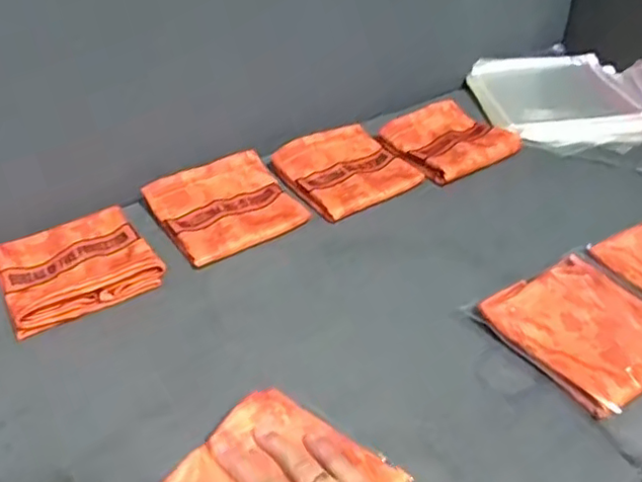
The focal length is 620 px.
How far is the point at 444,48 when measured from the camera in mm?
1095

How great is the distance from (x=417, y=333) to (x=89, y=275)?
11.20 inches

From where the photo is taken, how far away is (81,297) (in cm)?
50.9

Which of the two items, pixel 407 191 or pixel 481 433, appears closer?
pixel 481 433

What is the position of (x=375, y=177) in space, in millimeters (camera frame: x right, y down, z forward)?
(58, -67, 658)

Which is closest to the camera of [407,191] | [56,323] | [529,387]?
[529,387]

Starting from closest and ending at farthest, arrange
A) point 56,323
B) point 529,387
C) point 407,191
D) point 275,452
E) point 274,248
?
1. point 275,452
2. point 529,387
3. point 56,323
4. point 274,248
5. point 407,191

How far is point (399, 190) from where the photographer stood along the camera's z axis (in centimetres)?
65.0

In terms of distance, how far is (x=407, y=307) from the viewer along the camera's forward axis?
518mm

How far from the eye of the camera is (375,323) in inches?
19.85

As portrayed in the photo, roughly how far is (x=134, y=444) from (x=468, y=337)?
26.1 cm

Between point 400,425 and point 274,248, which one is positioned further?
point 274,248

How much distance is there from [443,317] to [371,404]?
0.341 feet

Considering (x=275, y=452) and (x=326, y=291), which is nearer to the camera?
(x=275, y=452)

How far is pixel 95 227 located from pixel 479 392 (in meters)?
0.373

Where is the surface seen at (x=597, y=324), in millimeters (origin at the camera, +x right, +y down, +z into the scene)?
(217, 65, 484)

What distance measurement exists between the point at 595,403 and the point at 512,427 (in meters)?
0.060

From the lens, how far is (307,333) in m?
0.498

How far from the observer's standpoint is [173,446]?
1.412 feet

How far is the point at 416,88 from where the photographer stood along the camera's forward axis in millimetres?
1167

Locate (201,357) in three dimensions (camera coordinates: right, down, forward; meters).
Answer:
(-0.094, 0.092, 0.484)

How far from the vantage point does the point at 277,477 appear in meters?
0.378

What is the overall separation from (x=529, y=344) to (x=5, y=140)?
0.669 metres
